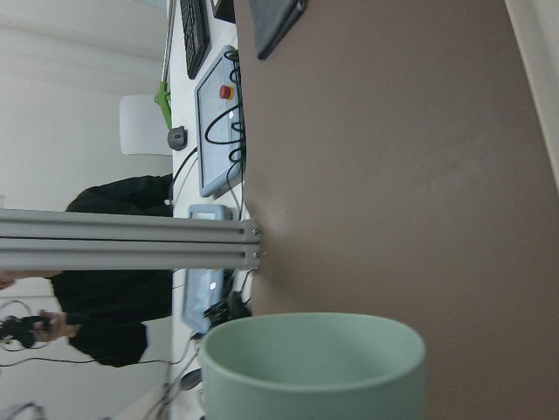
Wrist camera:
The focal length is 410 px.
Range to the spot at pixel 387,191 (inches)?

15.0 in.

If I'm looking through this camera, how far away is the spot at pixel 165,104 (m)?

1.412 m.

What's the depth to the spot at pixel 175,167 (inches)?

50.5 in.

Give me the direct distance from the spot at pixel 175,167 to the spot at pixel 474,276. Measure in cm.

110.3 cm.

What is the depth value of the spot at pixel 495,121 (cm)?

29.5 cm.

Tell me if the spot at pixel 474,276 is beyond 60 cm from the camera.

No.

